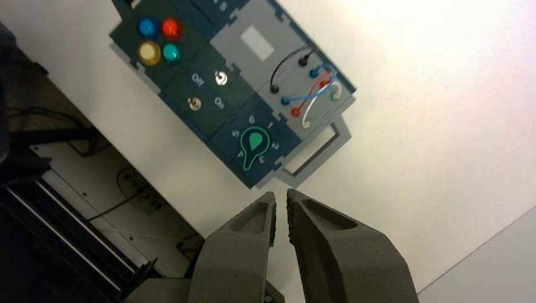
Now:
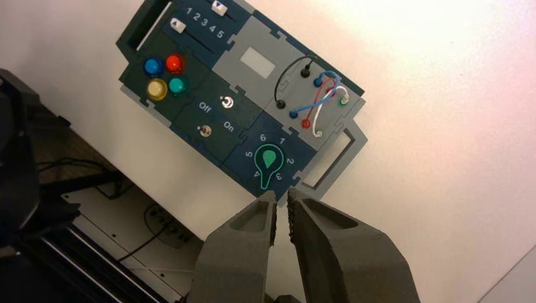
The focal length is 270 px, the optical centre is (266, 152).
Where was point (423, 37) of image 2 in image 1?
[419, 45]
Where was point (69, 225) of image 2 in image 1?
[38, 179]
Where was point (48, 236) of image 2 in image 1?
[15, 188]
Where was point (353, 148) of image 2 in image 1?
[337, 142]
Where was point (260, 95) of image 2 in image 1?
[254, 77]
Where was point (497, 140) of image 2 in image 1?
[465, 153]
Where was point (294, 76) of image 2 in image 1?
[291, 64]
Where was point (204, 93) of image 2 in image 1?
[198, 65]
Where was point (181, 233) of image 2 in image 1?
[153, 199]
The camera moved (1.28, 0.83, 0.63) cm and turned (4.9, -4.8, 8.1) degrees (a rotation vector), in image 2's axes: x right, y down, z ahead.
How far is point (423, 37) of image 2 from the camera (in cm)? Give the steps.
In image 1: (419, 45)
Lens distortion: small
With the camera's turn undone = (419, 45) rotated by (-4.9, 4.8, -8.1) degrees = (429, 44)
Disparity in y = 44 - 37 = 7 px, too small to triangulate
Estimated depth: about 45.3 cm
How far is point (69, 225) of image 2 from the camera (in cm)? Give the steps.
In image 1: (38, 179)
Lens distortion: small
With the camera's turn undone = (38, 179) rotated by (-4.9, 4.8, -8.1) degrees = (78, 229)
Disparity in x = 78 - 69 = 9 px, too small to triangulate
Estimated depth: about 52.3 cm
